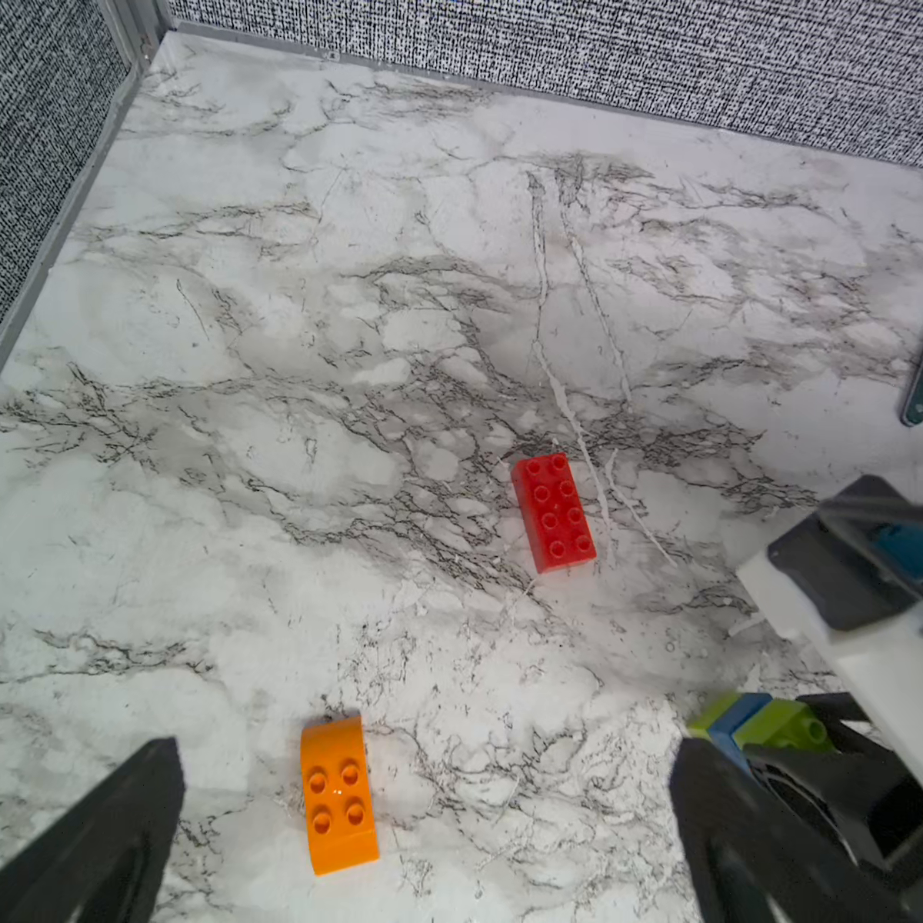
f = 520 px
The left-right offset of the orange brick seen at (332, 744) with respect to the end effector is 42 mm left.
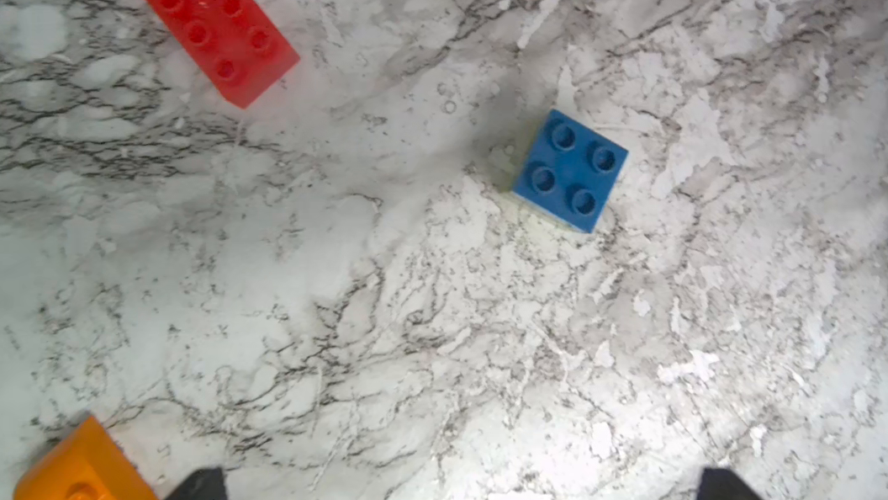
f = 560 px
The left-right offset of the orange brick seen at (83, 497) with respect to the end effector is 130 mm left.
